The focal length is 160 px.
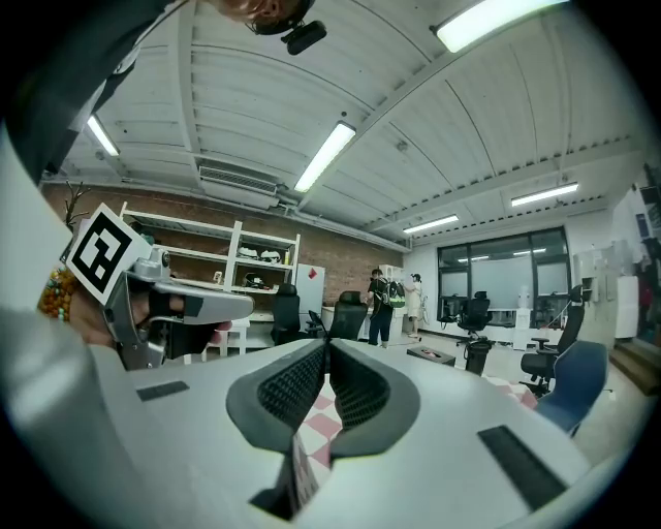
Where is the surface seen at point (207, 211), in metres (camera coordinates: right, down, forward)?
(-2.396, -0.993, 2.490)

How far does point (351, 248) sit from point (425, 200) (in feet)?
6.905

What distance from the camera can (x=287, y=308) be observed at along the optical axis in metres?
2.250

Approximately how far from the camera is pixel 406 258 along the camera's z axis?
5.119 metres

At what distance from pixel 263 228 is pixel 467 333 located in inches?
214.66

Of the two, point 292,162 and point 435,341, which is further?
point 435,341

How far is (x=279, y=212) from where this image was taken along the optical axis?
3.030 metres

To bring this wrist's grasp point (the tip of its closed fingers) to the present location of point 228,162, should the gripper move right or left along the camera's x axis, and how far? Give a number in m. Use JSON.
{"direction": "left", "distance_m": 1.481}

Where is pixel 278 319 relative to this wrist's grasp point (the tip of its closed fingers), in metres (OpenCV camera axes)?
(-0.723, 0.763, 1.959)

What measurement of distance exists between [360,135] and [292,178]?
59.32 inches

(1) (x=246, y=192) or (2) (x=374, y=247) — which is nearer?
(1) (x=246, y=192)

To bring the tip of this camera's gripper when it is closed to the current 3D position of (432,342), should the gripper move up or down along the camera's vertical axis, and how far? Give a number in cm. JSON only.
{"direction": "down", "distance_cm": 192.7}

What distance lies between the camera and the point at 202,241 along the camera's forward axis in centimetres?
242.1

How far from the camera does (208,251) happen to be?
2.462 metres

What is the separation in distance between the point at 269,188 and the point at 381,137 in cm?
187.2

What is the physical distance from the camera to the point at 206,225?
1.955m

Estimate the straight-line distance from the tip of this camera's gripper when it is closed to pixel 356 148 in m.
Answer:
1.962

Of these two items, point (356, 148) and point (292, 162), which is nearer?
point (356, 148)

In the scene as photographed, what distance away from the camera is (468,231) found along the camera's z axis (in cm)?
335.2

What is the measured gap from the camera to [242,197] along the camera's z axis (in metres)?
2.507

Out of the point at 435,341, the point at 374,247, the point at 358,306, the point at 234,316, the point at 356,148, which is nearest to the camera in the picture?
the point at 234,316

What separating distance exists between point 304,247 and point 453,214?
3.119 meters

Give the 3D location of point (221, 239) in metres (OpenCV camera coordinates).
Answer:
(-2.063, -0.438, 2.596)

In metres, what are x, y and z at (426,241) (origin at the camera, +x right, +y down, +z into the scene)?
(3.047, -0.664, 4.455)

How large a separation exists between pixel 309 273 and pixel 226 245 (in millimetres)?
1681

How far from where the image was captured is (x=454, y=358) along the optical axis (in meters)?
0.533

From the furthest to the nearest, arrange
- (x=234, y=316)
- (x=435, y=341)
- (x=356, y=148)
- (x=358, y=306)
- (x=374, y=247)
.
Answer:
(x=374, y=247), (x=435, y=341), (x=358, y=306), (x=356, y=148), (x=234, y=316)
